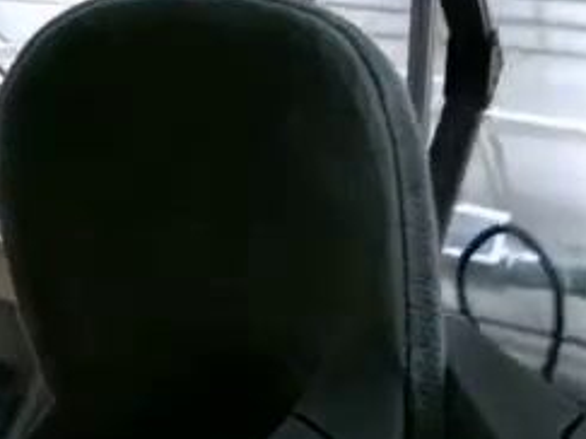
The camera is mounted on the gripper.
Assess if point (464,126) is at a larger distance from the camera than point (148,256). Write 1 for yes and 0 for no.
1
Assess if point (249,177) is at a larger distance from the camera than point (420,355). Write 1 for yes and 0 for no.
1
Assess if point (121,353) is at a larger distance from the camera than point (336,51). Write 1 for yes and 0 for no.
1
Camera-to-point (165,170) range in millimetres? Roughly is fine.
127mm, roughly.
